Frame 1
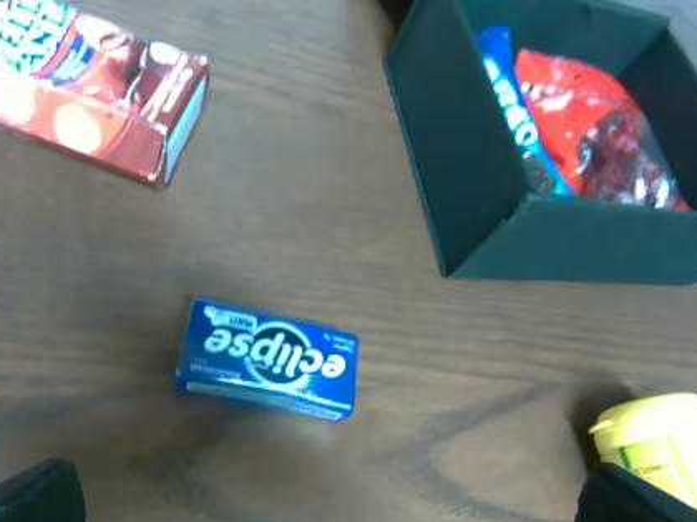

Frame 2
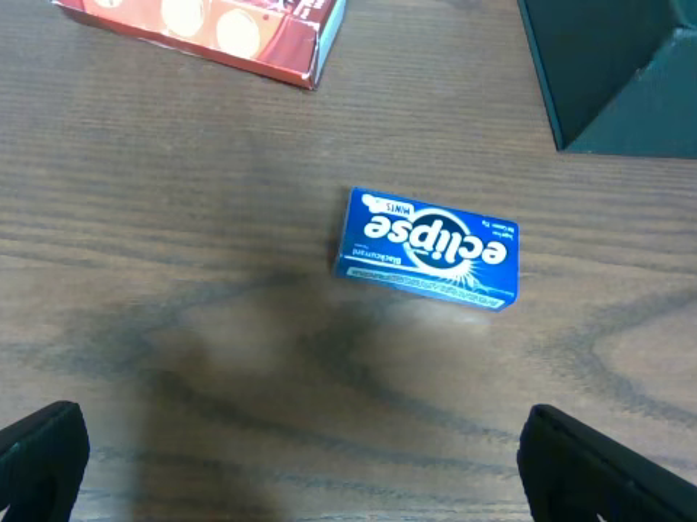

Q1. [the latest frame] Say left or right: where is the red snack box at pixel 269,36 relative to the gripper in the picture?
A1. Left

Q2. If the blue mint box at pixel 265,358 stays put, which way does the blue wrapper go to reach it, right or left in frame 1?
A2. Left

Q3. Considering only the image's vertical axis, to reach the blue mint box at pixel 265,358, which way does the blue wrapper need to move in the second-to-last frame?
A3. Down

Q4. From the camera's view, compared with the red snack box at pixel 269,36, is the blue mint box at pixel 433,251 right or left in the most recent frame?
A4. Right

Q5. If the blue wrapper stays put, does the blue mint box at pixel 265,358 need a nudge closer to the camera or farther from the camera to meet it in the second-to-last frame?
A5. Farther

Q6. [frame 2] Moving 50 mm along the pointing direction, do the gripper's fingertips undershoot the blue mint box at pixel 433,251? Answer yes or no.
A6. Yes

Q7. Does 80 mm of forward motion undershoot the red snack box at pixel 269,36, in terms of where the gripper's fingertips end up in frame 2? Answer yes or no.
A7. Yes

